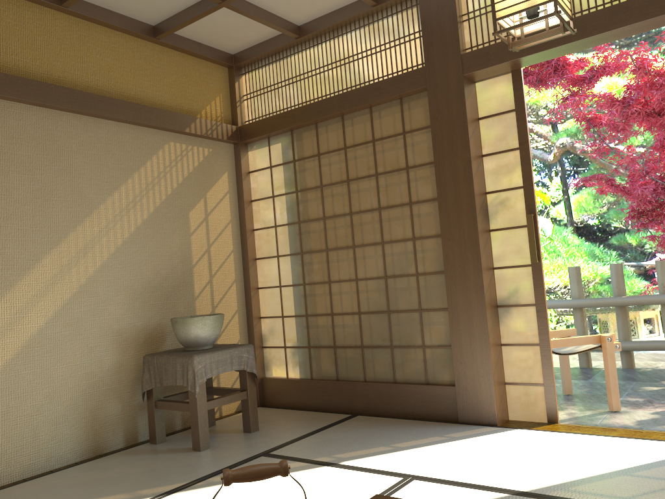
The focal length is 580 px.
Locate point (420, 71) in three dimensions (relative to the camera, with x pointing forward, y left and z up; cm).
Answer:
(388, -59, 120)

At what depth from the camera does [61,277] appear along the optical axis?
362cm

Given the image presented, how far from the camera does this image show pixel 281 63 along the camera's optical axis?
4.74 metres

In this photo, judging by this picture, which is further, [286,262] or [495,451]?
[286,262]

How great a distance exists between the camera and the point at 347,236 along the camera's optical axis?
14.3 feet

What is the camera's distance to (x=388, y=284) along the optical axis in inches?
163

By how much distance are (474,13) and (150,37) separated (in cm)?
234

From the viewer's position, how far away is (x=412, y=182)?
402 cm

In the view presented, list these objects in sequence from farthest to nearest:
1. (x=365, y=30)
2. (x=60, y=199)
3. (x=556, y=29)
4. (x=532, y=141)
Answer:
(x=532, y=141)
(x=365, y=30)
(x=60, y=199)
(x=556, y=29)

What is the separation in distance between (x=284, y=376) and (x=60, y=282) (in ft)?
6.30

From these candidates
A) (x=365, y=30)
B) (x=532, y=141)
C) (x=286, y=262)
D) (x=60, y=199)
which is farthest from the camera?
(x=532, y=141)

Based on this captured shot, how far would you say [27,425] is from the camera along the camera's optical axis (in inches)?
133

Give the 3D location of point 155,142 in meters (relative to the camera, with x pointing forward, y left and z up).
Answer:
(4.30, 1.32, 0.80)

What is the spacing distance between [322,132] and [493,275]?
173 cm

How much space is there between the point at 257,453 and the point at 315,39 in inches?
121

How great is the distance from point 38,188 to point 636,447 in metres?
3.70

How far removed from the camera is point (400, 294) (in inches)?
161

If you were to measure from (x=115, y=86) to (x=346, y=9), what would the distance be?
1.76 m

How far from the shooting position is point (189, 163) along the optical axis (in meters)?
4.54

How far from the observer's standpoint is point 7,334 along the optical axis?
3.33m

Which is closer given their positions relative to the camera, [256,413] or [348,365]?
[256,413]

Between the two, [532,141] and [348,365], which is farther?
[532,141]

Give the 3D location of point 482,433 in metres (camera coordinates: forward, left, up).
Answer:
(3.44, -0.89, -1.09)
